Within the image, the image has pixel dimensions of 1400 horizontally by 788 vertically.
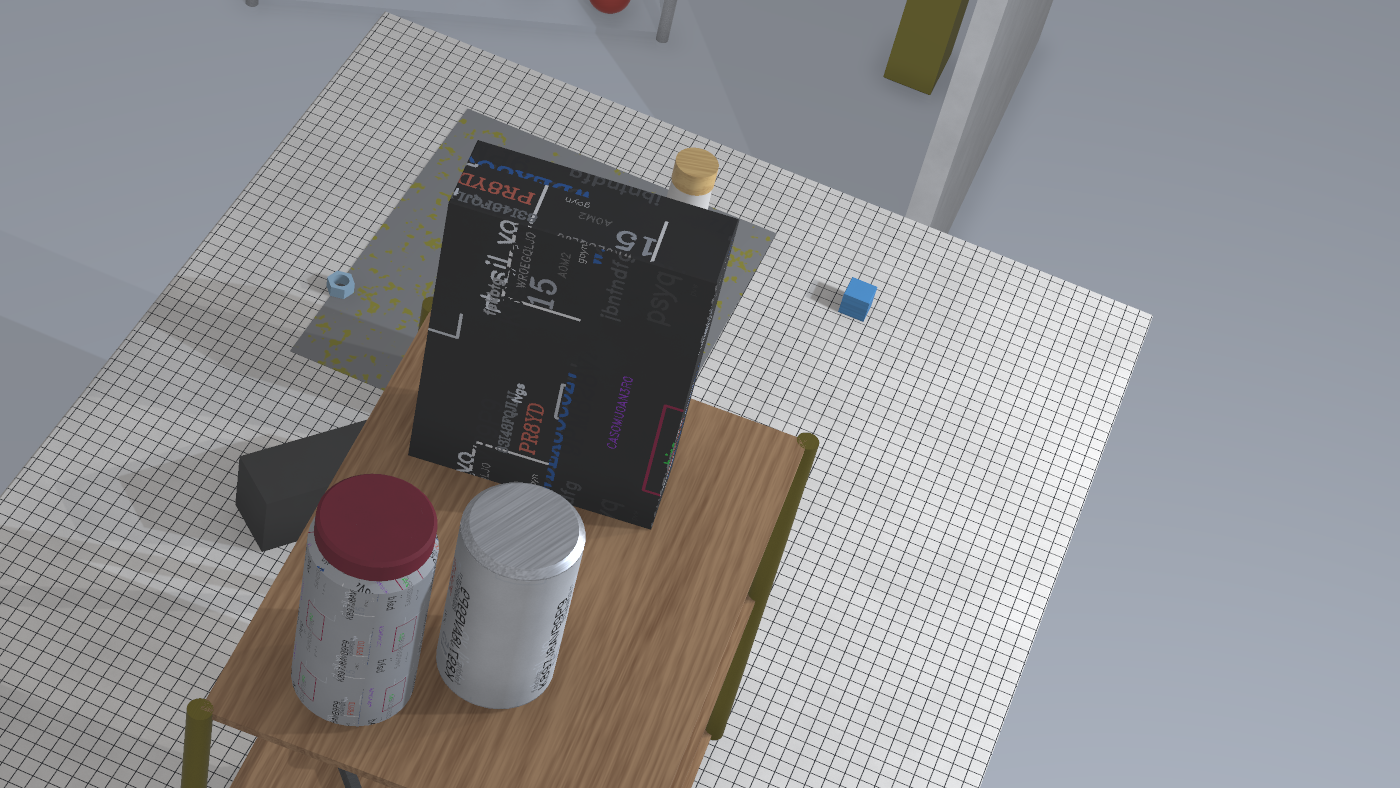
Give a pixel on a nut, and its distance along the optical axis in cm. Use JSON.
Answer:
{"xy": [340, 279], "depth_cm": 206.6}

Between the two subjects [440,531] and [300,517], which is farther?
[300,517]

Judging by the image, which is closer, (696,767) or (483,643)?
(483,643)

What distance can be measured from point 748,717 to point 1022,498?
0.326 metres

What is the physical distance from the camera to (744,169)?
2252 mm

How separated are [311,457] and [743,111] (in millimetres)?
1936

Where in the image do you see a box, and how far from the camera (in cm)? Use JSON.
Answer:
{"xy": [567, 331], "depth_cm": 144.8}

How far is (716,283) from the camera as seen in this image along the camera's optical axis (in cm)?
139.8

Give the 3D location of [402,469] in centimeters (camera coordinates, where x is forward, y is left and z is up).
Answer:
(154.3, 17.5, -4.4)

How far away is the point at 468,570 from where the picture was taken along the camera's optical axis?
136.7 centimetres

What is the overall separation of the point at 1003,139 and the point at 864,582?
6.320ft

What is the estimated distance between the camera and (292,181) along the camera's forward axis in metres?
2.138

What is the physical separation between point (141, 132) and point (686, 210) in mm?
2179

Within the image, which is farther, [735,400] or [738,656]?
[735,400]

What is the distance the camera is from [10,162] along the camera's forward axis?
3386mm

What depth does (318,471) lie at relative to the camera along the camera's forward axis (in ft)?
6.123

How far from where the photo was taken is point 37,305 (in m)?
3.228

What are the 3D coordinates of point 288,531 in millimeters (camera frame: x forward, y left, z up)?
(1874, 294, -98)

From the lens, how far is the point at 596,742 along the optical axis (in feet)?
4.713
